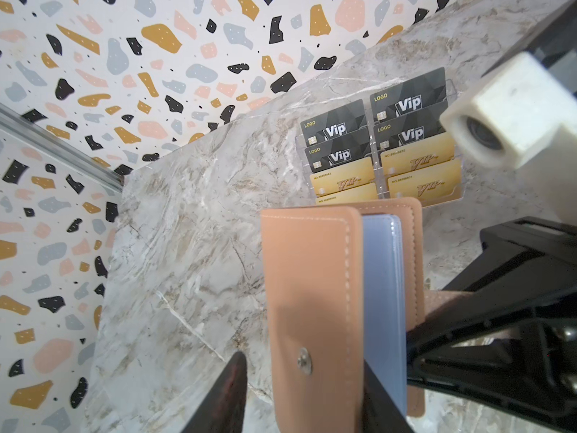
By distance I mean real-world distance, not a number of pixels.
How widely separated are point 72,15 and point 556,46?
0.612 m

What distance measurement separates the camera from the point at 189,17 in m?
0.444

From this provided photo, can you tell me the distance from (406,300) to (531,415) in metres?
0.062

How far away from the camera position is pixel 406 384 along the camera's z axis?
109 mm

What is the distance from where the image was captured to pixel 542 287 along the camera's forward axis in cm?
8.7

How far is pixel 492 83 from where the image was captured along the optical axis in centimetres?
8.5

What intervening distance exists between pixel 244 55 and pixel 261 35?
49mm

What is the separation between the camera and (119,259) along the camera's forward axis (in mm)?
557

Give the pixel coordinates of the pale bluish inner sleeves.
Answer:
[382, 293]

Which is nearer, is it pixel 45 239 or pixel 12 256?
pixel 12 256

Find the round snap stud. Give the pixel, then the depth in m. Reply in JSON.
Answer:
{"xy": [303, 362], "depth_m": 0.092}

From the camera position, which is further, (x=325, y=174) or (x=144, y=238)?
(x=144, y=238)

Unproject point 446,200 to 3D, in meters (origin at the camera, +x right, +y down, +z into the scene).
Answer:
(0.217, -0.020, 0.327)

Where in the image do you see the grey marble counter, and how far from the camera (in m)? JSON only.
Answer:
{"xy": [186, 262], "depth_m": 0.474}

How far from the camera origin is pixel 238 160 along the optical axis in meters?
0.529

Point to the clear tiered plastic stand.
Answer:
(453, 195)

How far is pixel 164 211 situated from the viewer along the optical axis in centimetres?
56.1

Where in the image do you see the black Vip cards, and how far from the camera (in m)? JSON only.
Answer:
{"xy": [336, 128], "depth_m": 0.333}

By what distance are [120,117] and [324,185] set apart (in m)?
0.506

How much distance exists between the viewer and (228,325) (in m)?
0.387

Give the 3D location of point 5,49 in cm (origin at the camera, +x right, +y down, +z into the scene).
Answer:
(-48.5, -26.9, 44.4)

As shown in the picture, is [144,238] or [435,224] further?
[144,238]
